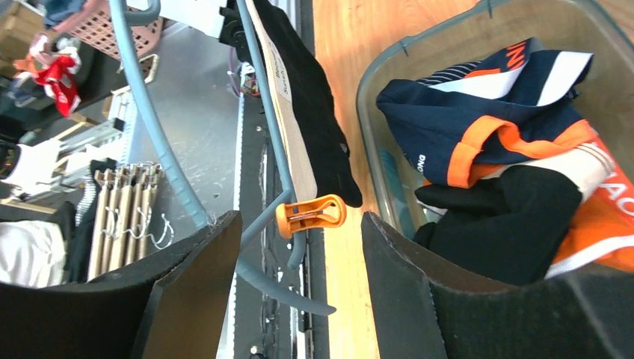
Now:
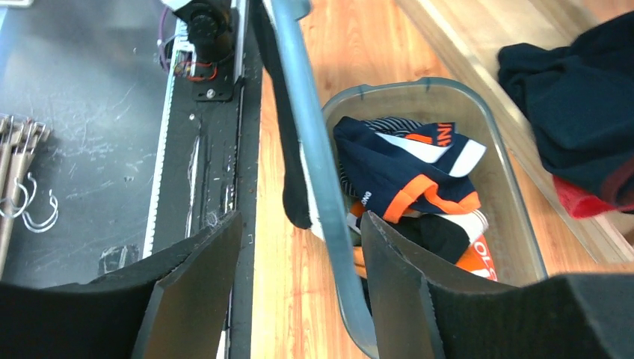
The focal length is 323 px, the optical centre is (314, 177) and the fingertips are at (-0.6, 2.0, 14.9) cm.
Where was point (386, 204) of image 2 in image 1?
[445, 164]
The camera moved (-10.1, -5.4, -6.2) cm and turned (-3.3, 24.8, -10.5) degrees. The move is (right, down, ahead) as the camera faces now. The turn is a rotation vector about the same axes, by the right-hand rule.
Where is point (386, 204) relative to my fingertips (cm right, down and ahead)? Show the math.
In image 1: (445, 164)
Lens distortion: small
Corrected for the turn = (445, 164) rotated by (3.3, -24.8, 10.5) degrees = (301, 157)
Parallax in x = 301 − 386 = -85 px
Pixels from centre = 301 − 314 = -13 px
Depth = (focal length × move right − pixels from centre × move ahead) ÷ parallax = (323 × (-10.1) − (-13) × (-6.2)) ÷ (-85) = (-3262.3 − 80.6) ÷ (-85) = -3342.9 ÷ (-85) = 39.3 cm
Right of the camera = (x − centre x) × depth ÷ focal length = (386 − 314) × 39.3 ÷ 323 = 8.8 cm
Down from the camera = (y − centre y) × depth ÷ focal length = (204 − 177) × 39.3 ÷ 323 = 3.3 cm
Offset = (right, down, depth) − fingertips = (8.8, 3.3, 39.3) − (-0.6, 2.0, 14.9) = (9.4, 1.3, 24.4) cm
Between the fingers? no
